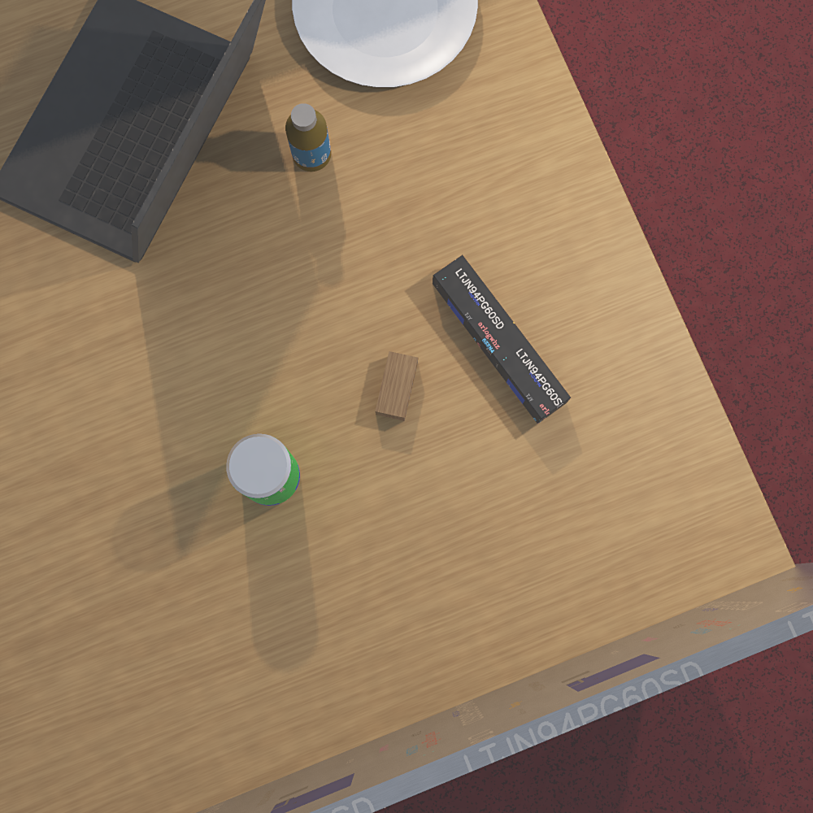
If I'm looking through this camera, how far away is the box at (500, 339)? (Unit: centimeters) around 130 centimetres
Range to pixel (100, 116)? (Unit: centimeters) around 138 centimetres
How far is the laptop at (124, 123) from pixel (355, 80)? (Unit: centimeters) around 31 centimetres
Find the depth of the block at (397, 386). (Unit: centimeters) around 131 centimetres
What distance is the bottle at (308, 138) from the camera at? (Unit: centimeters) around 130 centimetres
Tell me how far into the scene pixel (661, 502) sits, measured from the camera. (Unit: centimeters) around 130 centimetres
Find the depth of pixel (506, 319). (Unit: centimeters) around 131 centimetres
How far into the scene is the laptop at (124, 123), counting from the camera? (Unit: centimeters) around 138 centimetres
